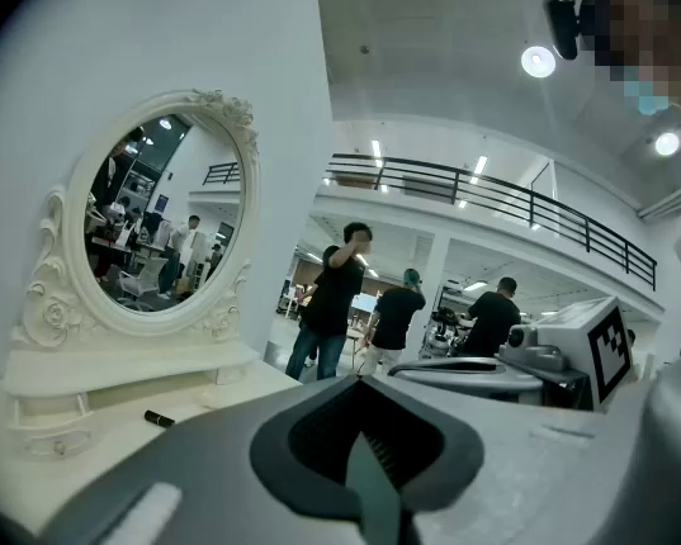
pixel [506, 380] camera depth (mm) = 86
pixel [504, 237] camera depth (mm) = 2181
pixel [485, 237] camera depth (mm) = 2272
